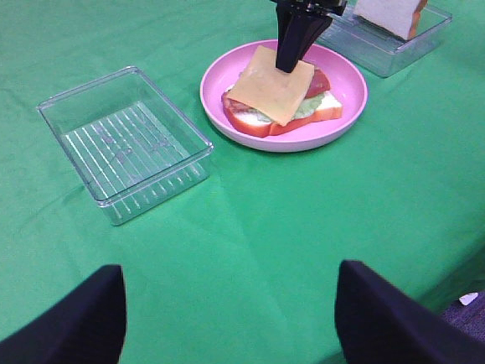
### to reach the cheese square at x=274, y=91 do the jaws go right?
Yes.

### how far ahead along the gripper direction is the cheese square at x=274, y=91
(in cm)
40.4

